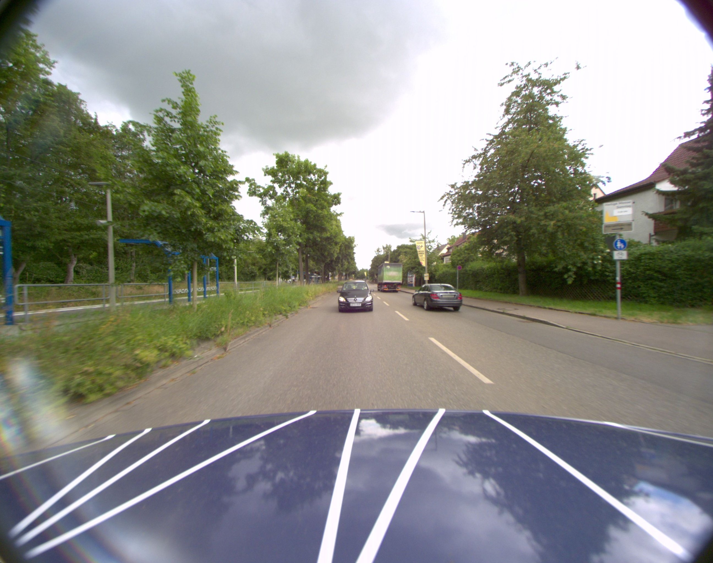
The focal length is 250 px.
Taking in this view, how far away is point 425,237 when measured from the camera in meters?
41.3

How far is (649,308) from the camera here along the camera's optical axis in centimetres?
1026

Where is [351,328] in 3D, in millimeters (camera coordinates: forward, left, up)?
(9011, 231, -1573)

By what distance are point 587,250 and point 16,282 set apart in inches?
1258

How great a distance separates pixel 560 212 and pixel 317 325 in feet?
42.1

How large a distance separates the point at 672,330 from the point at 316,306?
614 inches

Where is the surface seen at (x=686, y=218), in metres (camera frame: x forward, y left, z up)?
(10.65, -13.98, 2.81)

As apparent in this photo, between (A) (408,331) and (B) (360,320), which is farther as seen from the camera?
(B) (360,320)

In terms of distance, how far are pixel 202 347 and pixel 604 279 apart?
17.6 meters

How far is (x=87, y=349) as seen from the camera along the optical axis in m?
3.66

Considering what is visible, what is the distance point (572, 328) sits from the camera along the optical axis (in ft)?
27.9

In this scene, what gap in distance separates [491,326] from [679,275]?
319 inches

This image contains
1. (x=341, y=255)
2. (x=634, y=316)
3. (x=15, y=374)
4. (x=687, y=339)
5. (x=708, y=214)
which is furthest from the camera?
(x=341, y=255)

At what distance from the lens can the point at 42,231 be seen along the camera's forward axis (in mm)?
14649

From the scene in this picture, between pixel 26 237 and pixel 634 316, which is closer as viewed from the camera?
pixel 634 316

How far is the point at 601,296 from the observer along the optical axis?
13261 millimetres

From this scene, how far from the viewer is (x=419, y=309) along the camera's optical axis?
567 inches

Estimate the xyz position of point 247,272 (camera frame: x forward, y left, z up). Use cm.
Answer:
(4684, 2065, 218)

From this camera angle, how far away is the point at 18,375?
3.24m

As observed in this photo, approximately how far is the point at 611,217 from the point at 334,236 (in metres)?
18.6

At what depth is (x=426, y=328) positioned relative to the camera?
28.2ft

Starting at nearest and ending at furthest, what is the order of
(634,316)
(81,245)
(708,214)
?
(634,316) < (708,214) < (81,245)

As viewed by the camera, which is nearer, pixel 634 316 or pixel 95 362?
pixel 95 362
